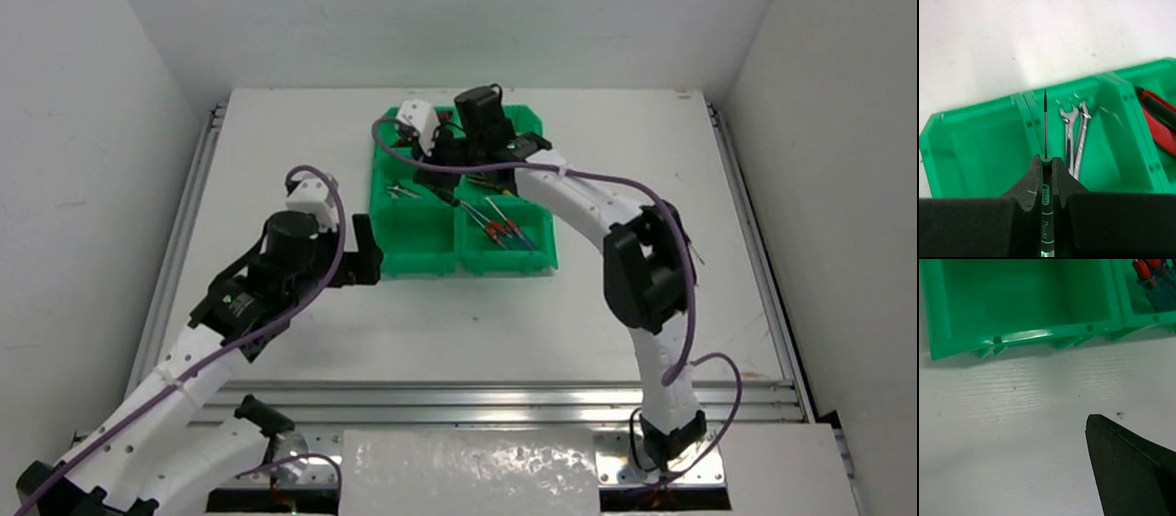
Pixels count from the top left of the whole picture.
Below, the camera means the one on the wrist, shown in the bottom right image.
The tray at (1014, 339) — depth (meters)?
Answer: approximately 0.283 m
At what distance from the camera does the point at (996, 431) appear (meters)?
Answer: approximately 0.345 m
How far is the point at (1064, 472) from me, looking through this camera (meters)?
Answer: approximately 0.366 m
Measure how far the point at (996, 431) and the point at (968, 378) are from each other. Measure in meters.
Answer: approximately 0.065 m
Say the depth of the point at (1062, 506). Measure in meters.
Answer: approximately 0.361 m
the depth at the point at (968, 378) (meters)?
Answer: approximately 0.341 m
